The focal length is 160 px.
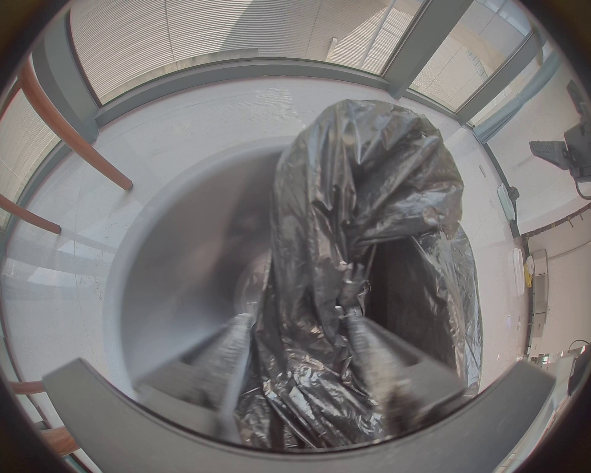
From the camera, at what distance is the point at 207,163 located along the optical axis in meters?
0.308

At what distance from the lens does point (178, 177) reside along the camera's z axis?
0.281m
